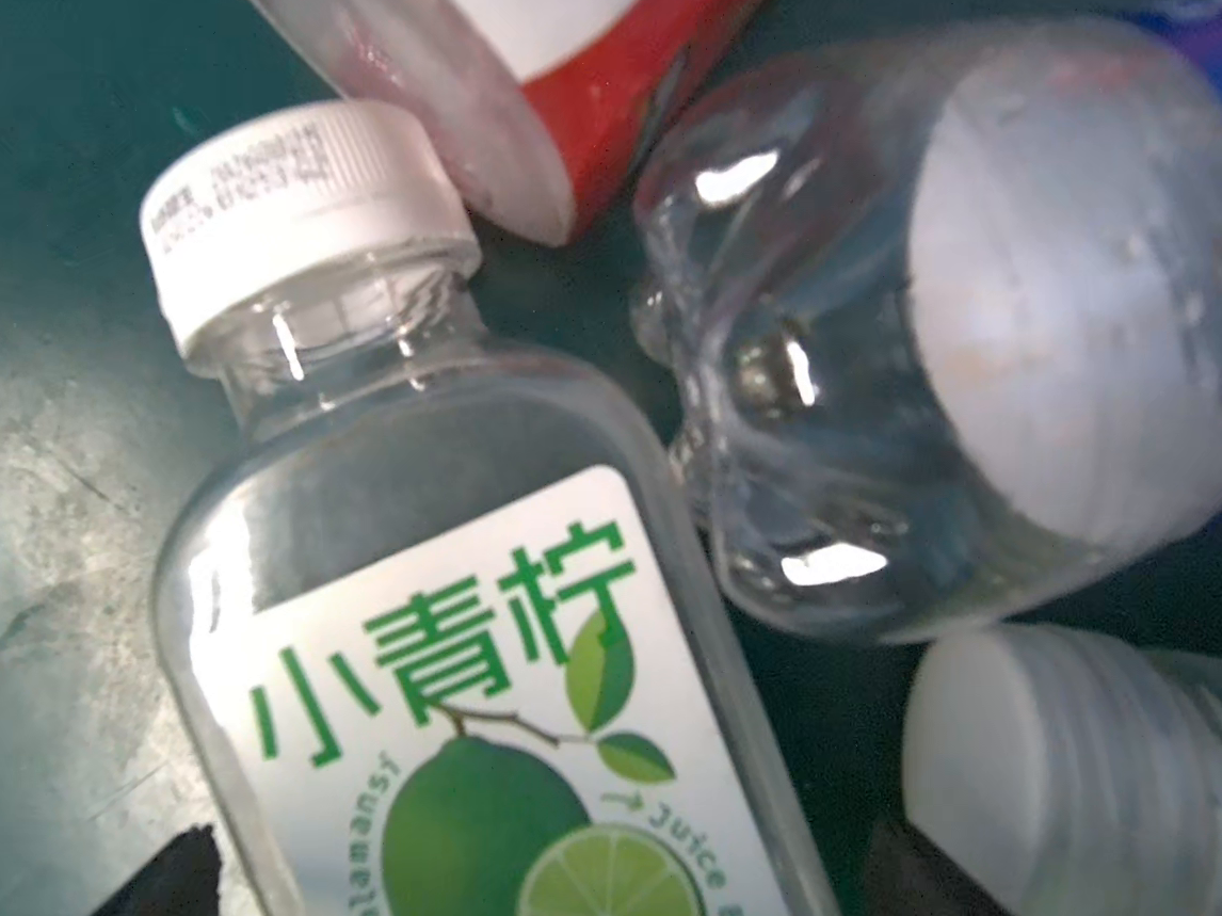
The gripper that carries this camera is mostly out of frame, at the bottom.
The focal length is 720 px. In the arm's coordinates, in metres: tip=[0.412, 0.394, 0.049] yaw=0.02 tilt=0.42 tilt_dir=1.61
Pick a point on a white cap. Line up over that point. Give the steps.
White cap: pixel (322, 183)
Spot straight below the gripper: (520, 868)
Offset right in the image ≈ -0.021 m
Offset up in the image ≈ 0.079 m
Image right, in the arm's axes = (cos(yaw), sin(yaw)) = (cos(0.02), sin(0.02)) = (1.000, 0.020)
Image up, in the arm's axes = (-sin(yaw), cos(yaw)) = (-0.020, 1.000)
Move = offset right * image right + offset up * image up = -0.021 * (1.000, 0.020) + 0.079 * (-0.020, 1.000) = (-0.023, 0.079) m
New position = tip + move = (0.412, 0.394) + (-0.023, 0.079) = (0.389, 0.473) m
Length of the move = sqrt((-0.023)^2 + 0.079^2) = 0.082 m
Lined up before moving (within 0.02 m)? 0.082 >= 0.02, so no
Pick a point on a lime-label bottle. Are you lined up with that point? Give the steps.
Lime-label bottle: pixel (464, 690)
Spot straight below the gripper: (520, 868)
Offset right in the image ≈ -0.006 m
Offset up in the image ≈ 0.027 m
Image right, in the arm's axes = (cos(yaw), sin(yaw)) = (cos(0.02), sin(0.02)) = (1.000, 0.020)
Image up, in the arm's axes = (-sin(yaw), cos(yaw)) = (-0.020, 1.000)
Move = offset right * image right + offset up * image up = -0.006 * (1.000, 0.020) + 0.027 * (-0.020, 1.000) = (-0.007, 0.027) m
New position = tip + move = (0.412, 0.394) + (-0.007, 0.027) = (0.405, 0.421) m
Length of the move = sqrt((-0.007)^2 + 0.027^2) = 0.028 m
Lined up (within 0.02 m)? 0.028 >= 0.02, so no
